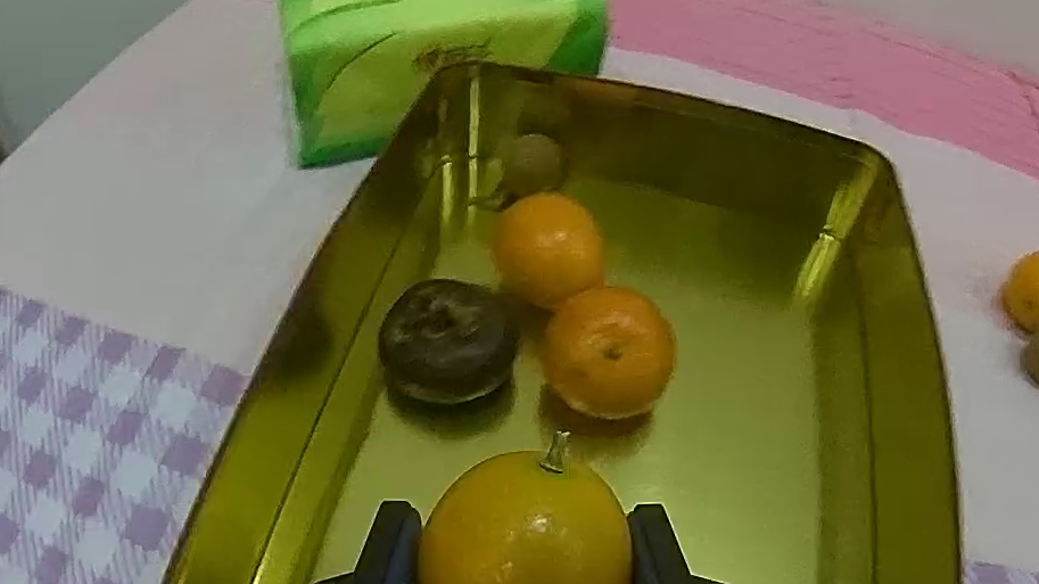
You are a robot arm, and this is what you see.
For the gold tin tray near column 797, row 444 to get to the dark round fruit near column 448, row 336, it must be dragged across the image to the left.
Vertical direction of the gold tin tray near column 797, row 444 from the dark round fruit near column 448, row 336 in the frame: down
